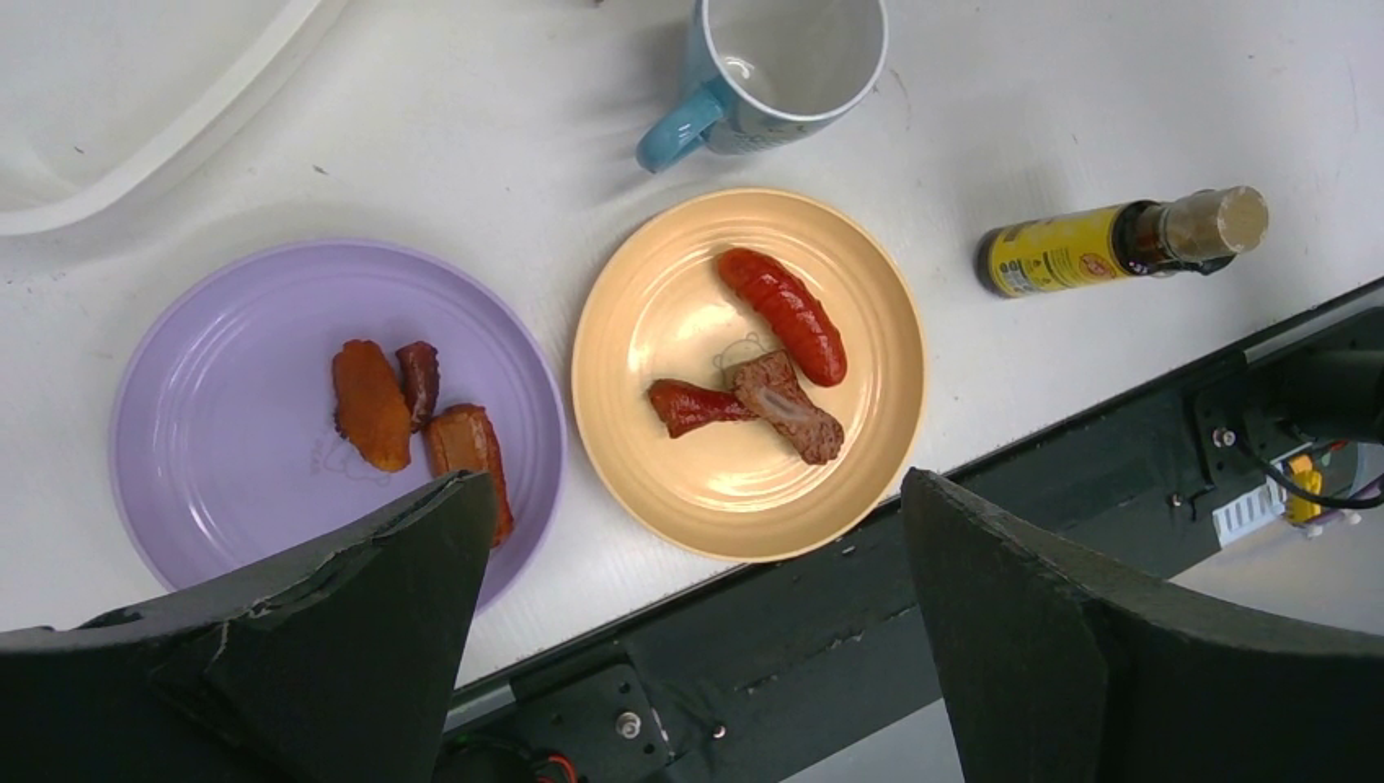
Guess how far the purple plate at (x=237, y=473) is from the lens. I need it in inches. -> 13 inches.
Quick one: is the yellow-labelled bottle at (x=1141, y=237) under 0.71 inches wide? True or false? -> False.
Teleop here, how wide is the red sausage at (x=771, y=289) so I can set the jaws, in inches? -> 1 inch.
